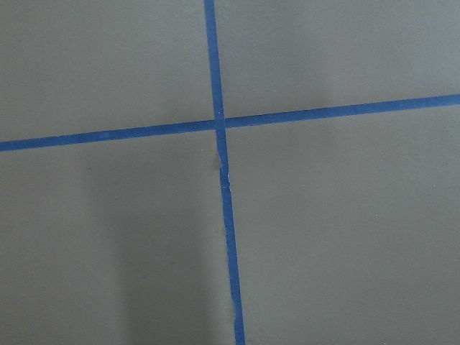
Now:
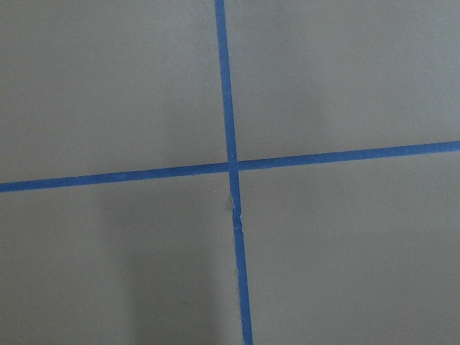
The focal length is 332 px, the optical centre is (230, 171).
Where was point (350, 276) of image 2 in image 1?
[340, 234]
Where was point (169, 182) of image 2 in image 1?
[154, 140]
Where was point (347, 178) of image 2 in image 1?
[338, 135]
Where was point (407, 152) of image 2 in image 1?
[401, 106]
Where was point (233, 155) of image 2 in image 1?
[220, 112]
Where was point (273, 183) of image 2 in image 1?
[261, 141]
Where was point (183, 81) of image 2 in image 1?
[166, 34]
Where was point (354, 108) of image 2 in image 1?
[347, 60]
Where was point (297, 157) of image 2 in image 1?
[287, 113]
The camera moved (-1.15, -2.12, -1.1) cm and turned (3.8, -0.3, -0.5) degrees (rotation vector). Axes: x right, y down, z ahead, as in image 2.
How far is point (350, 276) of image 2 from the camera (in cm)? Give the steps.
Match in image 1: (340, 234)
Lens distortion: small
With the camera's turn undone = (340, 234) rotated by (-3.8, 0.3, 0.5) degrees = (343, 258)
Shift in y = 258 - 276 = -18 px
Pixels from centre = 258 - 171 = 87 px
Depth = (focal length * move down - pixels from centre * move ahead) / shift = (332 * (-2.12) - 87 * (-1.1)) / (-18) = (-703.84 - (-95.7)) / (-18) = -608.14 / (-18) = 33.8 cm
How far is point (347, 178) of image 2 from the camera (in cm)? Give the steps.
Match in image 1: (338, 135)
Lens distortion: small
With the camera's turn undone = (338, 135) rotated by (-3.8, 0.3, 0.5) degrees = (340, 158)
Shift in y = 158 - 178 = -20 px
Pixels from centre = 158 - 171 = -13 px
Depth = (focal length * move down - pixels from centre * move ahead) / shift = (332 * (-2.12) - (-13) * (-1.1)) / (-20) = (-703.84 - 14.3) / (-20) = -718.14 / (-20) = 35.9 cm
